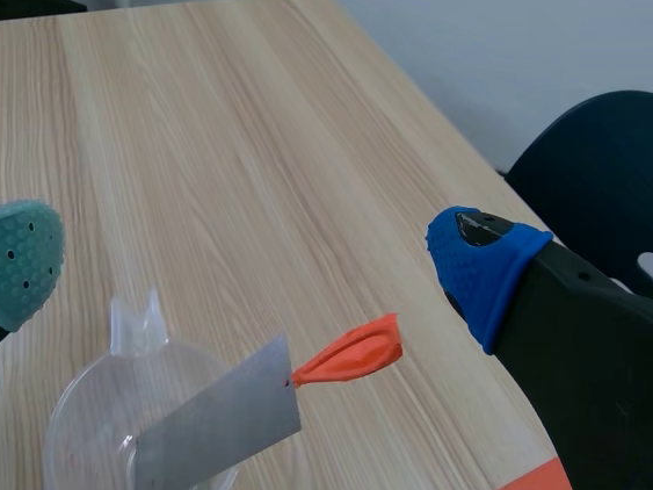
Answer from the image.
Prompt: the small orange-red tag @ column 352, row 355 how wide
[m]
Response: approximately 0.016 m

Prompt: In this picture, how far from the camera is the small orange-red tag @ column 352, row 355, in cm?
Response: approximately 17.5 cm

